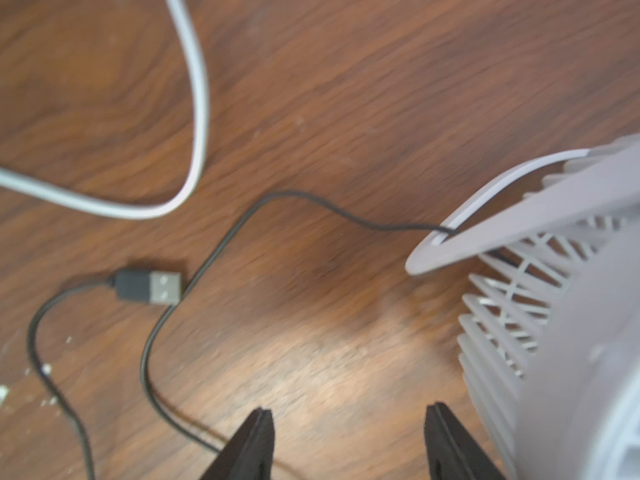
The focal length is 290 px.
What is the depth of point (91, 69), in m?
0.12
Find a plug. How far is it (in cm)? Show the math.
Position in the image: (145, 285)
Endpoints: (113, 281), (181, 290)
Size in the image = √((181 − 113)² + (290 − 281)²) = 69 px
True size ≈ 2.9 cm
Distance from the camera = focal length × true size / size in the image = 290 × 2.9 / 69 = 12.2 cm
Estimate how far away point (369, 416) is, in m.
0.15
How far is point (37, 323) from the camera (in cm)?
13.4
